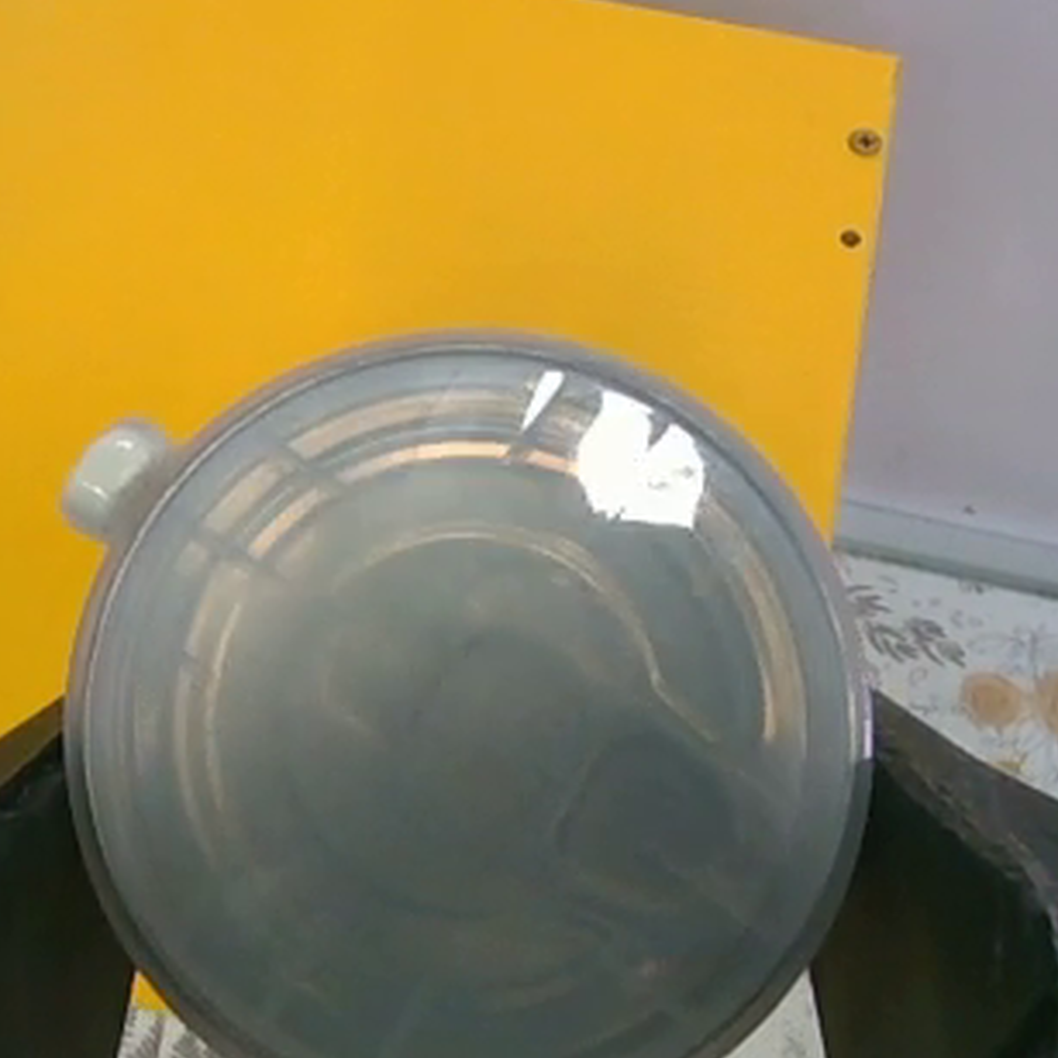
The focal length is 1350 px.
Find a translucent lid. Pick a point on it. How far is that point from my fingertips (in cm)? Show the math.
Where the fingertips would meet: at (474, 670), depth: about 14.9 cm
Translucent lid: at (473, 694), depth: about 11.1 cm
Forward = object depth - fingertip depth = 11.1 - 14.9 = -3.8 cm
Right of the fingertips: about 0.0 cm
Down from the fingertips: about -0.3 cm
Distance = sqrt(forward^2 + right^2 + down^2) = sqrt((-3.8)^2 + 0.0^2 + (-0.3)^2) = 3.8 cm
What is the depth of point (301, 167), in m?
0.333
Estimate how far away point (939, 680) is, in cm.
64.1
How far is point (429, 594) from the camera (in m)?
0.111
